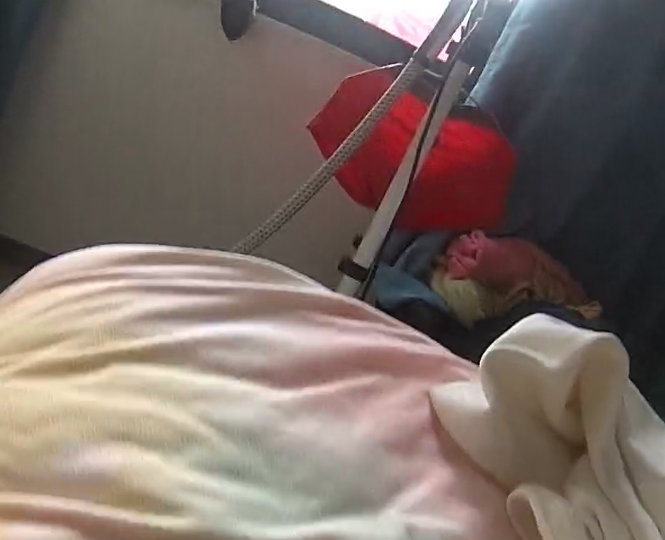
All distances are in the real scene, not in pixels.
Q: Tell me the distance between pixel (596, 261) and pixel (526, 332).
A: My estimate is 129.5 centimeters.
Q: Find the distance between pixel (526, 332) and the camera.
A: It's 45.6 centimeters away.
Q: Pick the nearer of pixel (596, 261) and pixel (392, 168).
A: Closer: pixel (392, 168)
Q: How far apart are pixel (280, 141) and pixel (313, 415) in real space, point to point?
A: roughly 124.7 centimeters
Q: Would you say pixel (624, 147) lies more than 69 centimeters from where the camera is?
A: Yep.
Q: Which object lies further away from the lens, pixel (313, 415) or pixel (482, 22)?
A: Pixel (482, 22) is further.
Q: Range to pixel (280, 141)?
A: About 154.2 centimeters from the camera.
